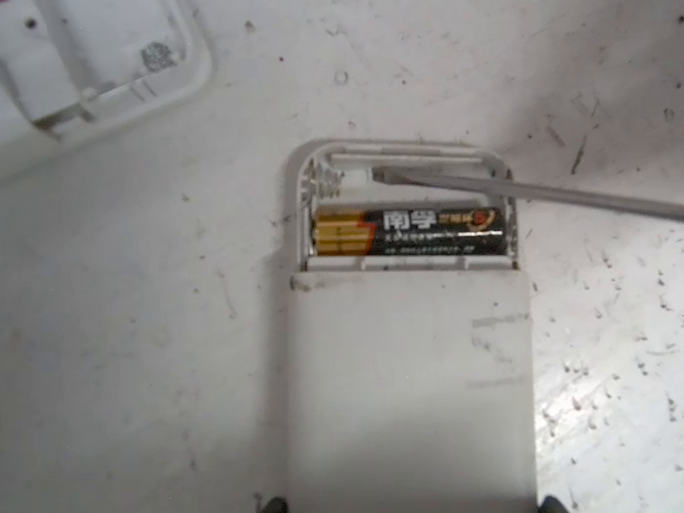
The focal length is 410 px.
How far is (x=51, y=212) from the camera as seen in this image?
0.345ft

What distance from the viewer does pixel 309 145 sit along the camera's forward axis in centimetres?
10.6

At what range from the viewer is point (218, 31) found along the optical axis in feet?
0.36

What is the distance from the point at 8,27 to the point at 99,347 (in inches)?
2.43

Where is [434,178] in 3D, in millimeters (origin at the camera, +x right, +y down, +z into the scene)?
(24, -19, 105)

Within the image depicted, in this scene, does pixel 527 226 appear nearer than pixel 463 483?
No

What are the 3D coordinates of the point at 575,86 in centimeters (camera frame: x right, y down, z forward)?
(6.4, -4.4, 10.7)

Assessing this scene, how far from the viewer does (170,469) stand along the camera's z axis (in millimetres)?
100

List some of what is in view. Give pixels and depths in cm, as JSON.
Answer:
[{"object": "white remote control", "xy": [411, 399], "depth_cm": 8.4}, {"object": "batteries", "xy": [408, 231], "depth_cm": 9.2}]

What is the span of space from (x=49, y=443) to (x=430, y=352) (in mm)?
85

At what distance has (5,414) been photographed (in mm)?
101

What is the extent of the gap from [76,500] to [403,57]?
0.12 m

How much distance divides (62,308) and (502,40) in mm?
123

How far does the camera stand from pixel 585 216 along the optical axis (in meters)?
0.10

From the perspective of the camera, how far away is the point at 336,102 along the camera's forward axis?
0.350ft

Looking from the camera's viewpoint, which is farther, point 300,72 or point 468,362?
point 300,72

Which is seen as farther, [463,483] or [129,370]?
[129,370]

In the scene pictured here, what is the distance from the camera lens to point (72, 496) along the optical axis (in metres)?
0.10
